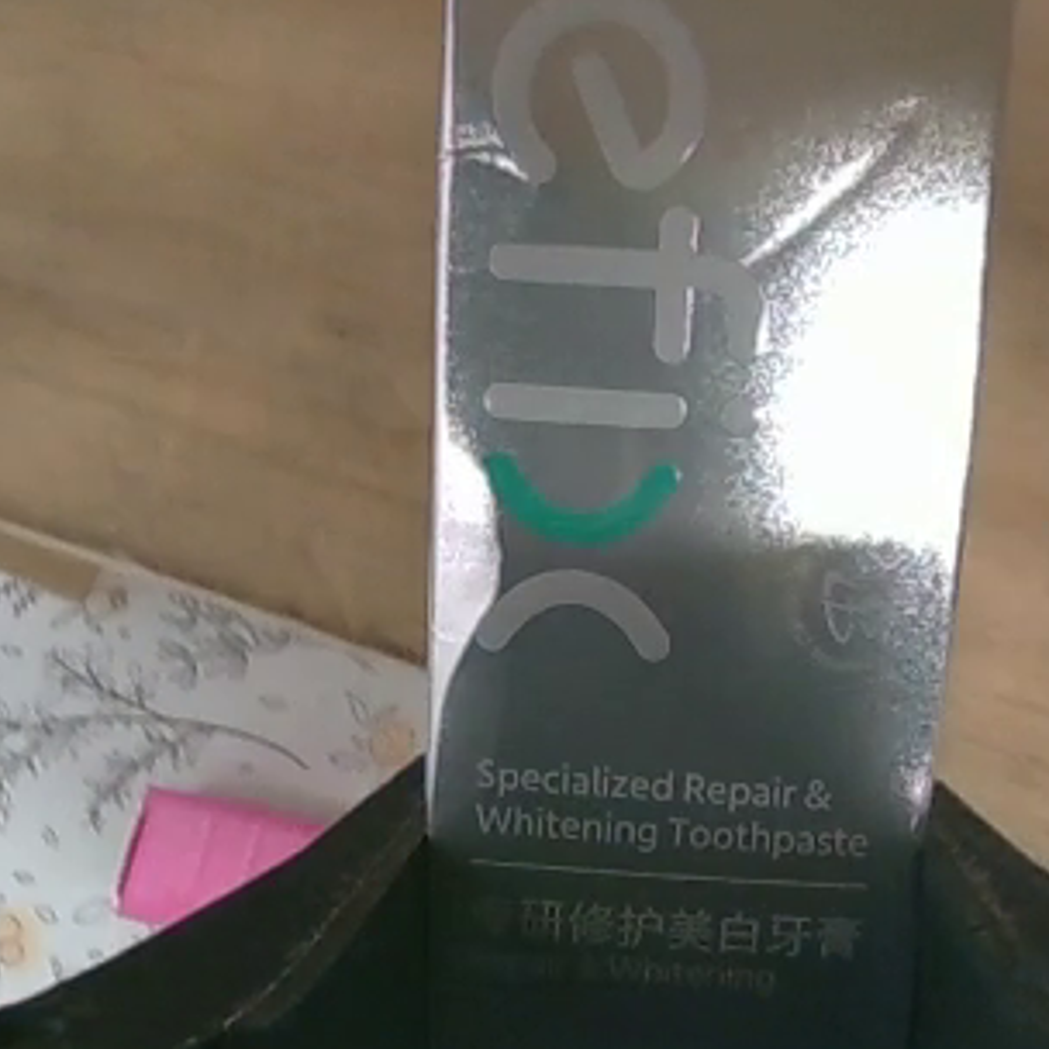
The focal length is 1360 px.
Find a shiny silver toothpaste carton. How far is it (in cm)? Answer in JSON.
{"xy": [722, 105], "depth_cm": 10.5}
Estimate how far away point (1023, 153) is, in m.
0.182
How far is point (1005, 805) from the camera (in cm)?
16.6
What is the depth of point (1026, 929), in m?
0.092
